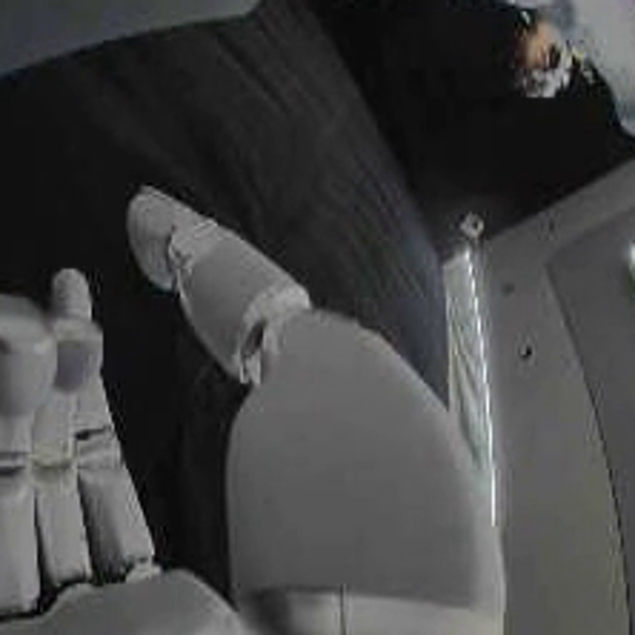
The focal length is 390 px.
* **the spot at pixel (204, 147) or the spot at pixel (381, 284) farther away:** The spot at pixel (381, 284).
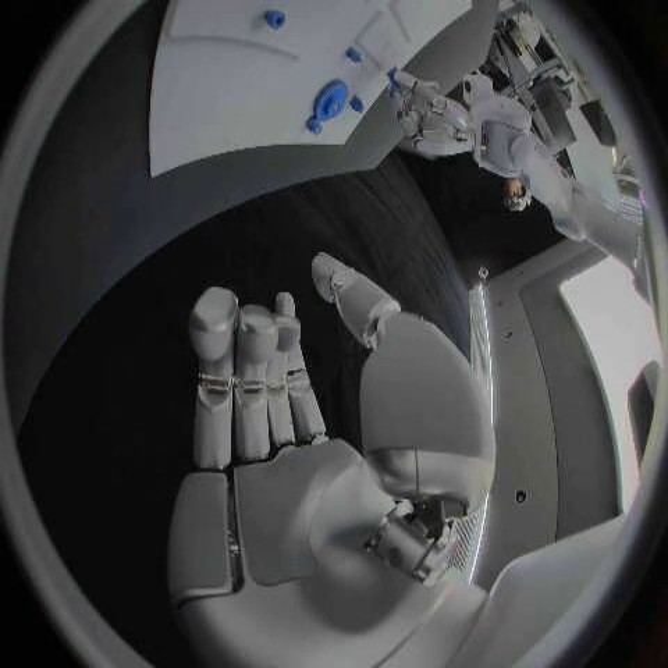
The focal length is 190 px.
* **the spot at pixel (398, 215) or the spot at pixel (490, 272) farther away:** The spot at pixel (490, 272).
